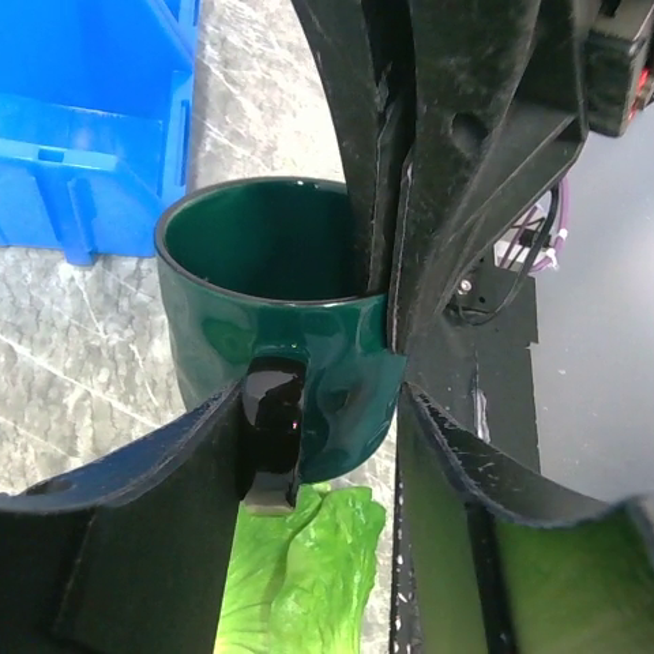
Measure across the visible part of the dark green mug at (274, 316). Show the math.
Real span ~ 11.3 cm
Edge pixels: (233, 181), (324, 478)
Apparent span = sqrt((324 - 233)**2 + (478 - 181)**2) = 311 px
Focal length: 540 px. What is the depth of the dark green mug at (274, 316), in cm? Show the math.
Distance from the camera = focal length * real span / apparent span = 540 * 11.3 / 311 = 19.6 cm
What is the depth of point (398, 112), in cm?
11.2
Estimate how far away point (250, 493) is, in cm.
13.1
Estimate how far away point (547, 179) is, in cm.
15.0
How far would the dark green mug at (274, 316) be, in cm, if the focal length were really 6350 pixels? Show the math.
Distance from the camera = focal length * real span / apparent span = 6350 * 11.3 / 311 = 230.7 cm
